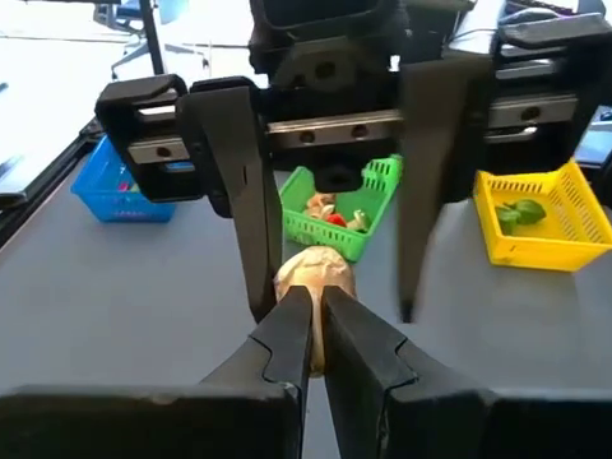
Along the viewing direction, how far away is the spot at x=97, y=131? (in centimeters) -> 60.5 cm
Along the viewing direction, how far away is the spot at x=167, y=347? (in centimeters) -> 37.1 cm
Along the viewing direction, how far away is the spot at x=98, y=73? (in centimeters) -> 283.5 cm
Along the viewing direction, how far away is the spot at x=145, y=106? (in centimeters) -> 15.5 cm
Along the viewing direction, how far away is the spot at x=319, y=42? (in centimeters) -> 14.4 cm
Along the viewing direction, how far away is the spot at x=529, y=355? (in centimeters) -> 38.5 cm
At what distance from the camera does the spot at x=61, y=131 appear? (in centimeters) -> 225.4 cm
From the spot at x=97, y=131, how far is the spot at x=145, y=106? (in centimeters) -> 52.7 cm
